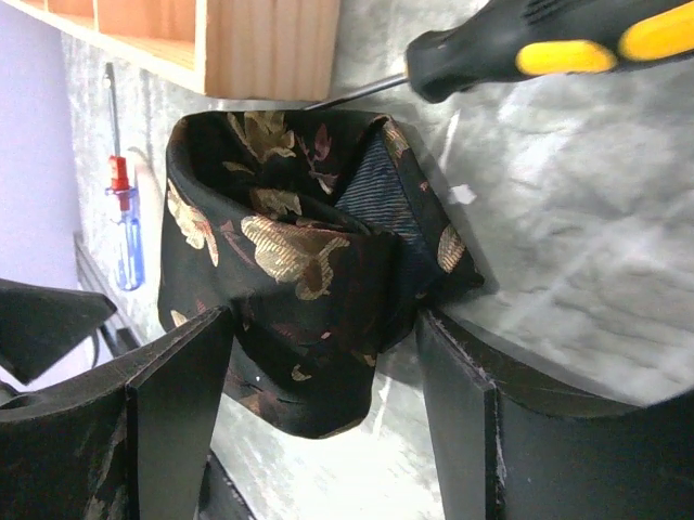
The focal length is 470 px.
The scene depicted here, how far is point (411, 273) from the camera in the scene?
0.135 m

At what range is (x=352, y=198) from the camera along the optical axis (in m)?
0.147

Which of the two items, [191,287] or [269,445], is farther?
[269,445]

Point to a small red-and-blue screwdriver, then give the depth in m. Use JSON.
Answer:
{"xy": [127, 218], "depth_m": 0.338}

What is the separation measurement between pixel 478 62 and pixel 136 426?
0.331 feet

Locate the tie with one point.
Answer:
(297, 270)

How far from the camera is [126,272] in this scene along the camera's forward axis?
13.92 inches

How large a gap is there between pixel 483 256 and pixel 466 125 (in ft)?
0.121

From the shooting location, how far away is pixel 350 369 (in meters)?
0.139

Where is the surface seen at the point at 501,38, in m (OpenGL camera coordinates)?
(0.032, 0.046, -0.097)

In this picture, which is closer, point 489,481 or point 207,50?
point 489,481

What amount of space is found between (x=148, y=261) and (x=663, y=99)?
1.091ft

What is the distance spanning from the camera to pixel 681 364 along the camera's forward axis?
0.328 feet

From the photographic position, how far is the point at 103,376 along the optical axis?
0.088 m

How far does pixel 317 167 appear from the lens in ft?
0.509

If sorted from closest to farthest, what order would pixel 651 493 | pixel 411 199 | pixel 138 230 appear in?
1. pixel 651 493
2. pixel 411 199
3. pixel 138 230

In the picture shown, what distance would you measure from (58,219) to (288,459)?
0.474m

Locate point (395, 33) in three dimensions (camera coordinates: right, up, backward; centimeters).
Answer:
(1.5, 6.9, -14.3)

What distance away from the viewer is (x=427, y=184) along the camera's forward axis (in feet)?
0.441
